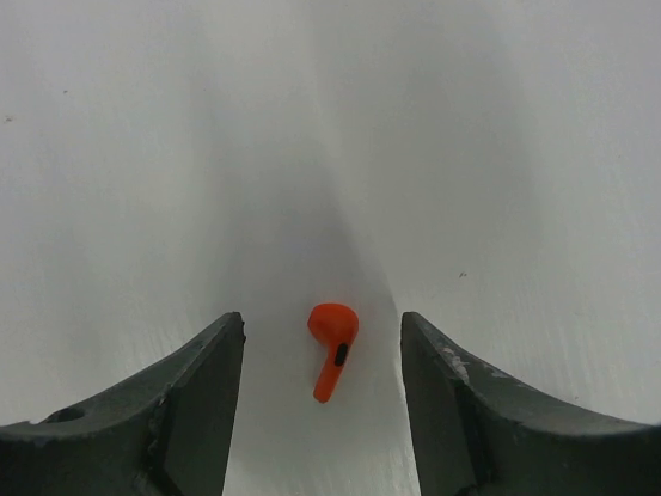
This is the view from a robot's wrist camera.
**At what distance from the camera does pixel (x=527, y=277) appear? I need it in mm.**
157 mm

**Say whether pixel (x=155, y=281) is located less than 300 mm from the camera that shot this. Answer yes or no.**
yes

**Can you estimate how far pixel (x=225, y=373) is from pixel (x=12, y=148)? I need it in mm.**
101 mm

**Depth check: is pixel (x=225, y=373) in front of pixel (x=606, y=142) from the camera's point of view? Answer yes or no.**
yes

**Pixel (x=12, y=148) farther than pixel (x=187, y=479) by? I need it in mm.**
60 mm

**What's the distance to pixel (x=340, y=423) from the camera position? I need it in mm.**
151 mm

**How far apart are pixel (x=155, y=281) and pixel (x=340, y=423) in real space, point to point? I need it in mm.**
75 mm

